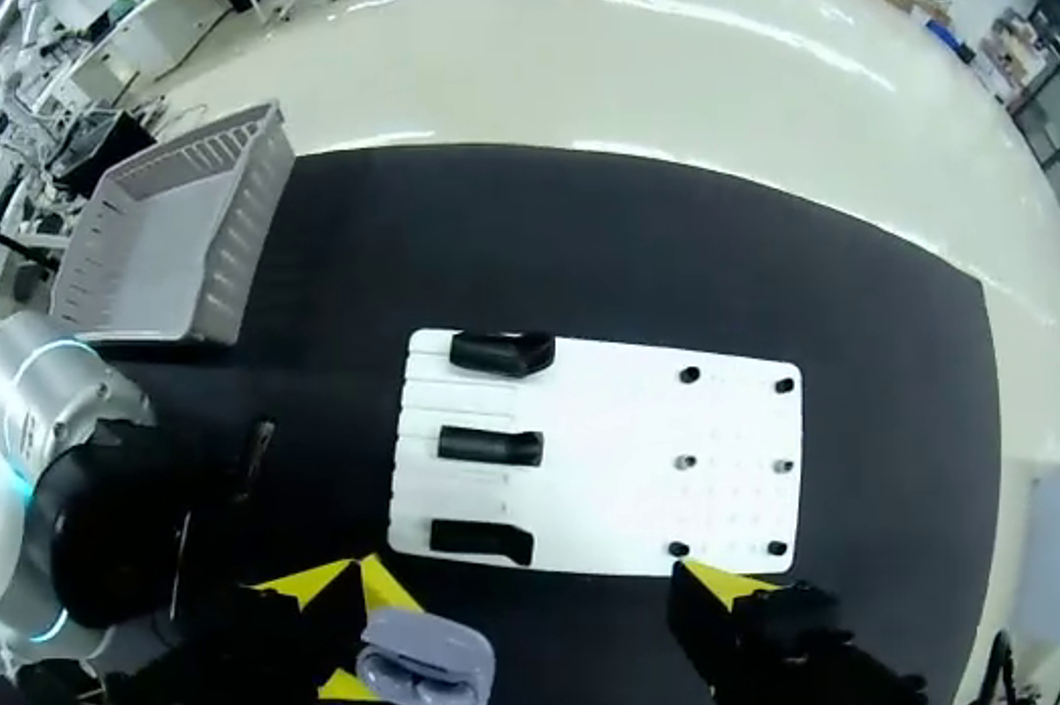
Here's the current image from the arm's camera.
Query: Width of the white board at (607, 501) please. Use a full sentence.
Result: From the image, the width of the white board at (607, 501) is estimated at 6.2 inches.
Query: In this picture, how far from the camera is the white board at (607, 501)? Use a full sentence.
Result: The photo places the white board at (607, 501) at a depth of 11.0 inches.
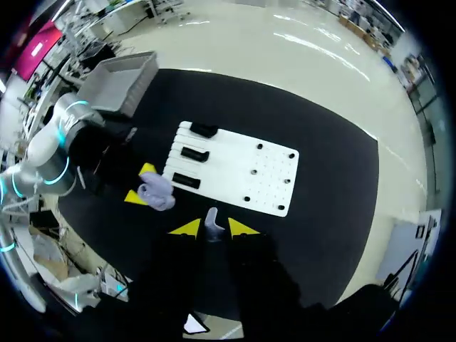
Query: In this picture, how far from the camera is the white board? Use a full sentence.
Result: The photo places the white board at a depth of 12.8 inches.
